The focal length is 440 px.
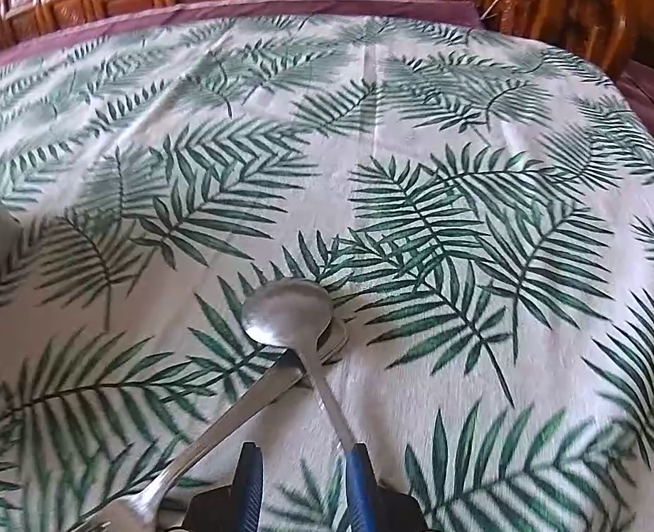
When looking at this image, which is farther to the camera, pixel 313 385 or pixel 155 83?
pixel 155 83

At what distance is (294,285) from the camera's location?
22.6 cm

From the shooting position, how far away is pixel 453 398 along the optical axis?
0.607 feet

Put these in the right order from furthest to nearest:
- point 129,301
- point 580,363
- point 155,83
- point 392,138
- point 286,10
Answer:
point 286,10
point 155,83
point 392,138
point 129,301
point 580,363

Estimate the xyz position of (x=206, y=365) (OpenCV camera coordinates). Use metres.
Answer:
(-0.057, 0.046, 0.197)

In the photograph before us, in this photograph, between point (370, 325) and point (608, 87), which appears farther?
point (608, 87)

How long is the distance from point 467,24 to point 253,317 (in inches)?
36.85

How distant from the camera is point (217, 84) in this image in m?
0.395

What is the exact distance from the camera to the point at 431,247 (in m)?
0.245

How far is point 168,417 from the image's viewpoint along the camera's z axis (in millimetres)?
179

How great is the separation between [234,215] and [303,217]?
0.138 ft

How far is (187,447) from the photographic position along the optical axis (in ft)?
0.559

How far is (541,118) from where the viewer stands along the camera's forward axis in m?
0.359

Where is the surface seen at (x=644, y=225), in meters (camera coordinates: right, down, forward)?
(0.240, -0.043, 0.270)

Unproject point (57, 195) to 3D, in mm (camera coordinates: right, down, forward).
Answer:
(-208, -65, 296)

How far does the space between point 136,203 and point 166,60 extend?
0.907ft

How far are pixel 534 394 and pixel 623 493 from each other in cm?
6.8

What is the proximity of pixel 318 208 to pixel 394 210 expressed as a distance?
0.047 m

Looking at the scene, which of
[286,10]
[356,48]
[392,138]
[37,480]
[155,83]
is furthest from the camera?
[286,10]

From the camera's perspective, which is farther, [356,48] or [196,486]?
[356,48]

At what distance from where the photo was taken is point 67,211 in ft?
0.918

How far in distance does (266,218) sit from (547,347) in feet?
0.570

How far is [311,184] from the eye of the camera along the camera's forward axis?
28.2 cm
